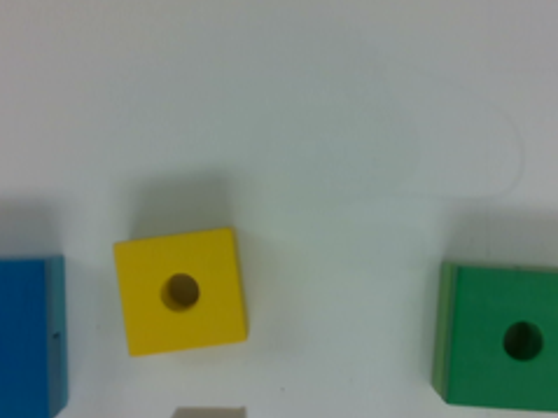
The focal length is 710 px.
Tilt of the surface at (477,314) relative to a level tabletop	2°
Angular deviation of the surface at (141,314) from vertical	87°
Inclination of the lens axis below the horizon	88°
